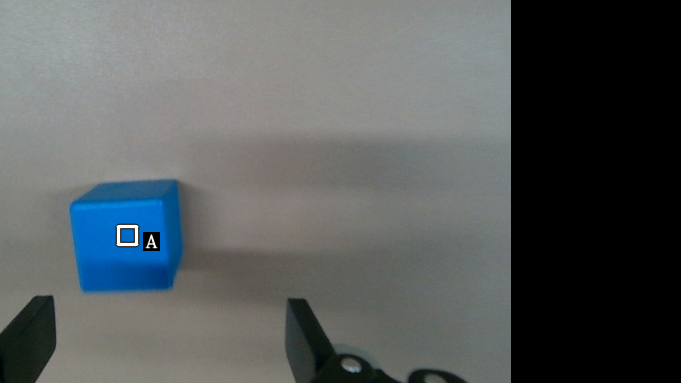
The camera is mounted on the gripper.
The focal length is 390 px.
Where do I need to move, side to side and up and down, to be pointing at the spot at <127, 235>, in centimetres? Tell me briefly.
It needs 2.7 cm left and 1.9 cm up.
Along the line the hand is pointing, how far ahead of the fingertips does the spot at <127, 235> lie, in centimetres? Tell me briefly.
Around 4.2 cm to go.
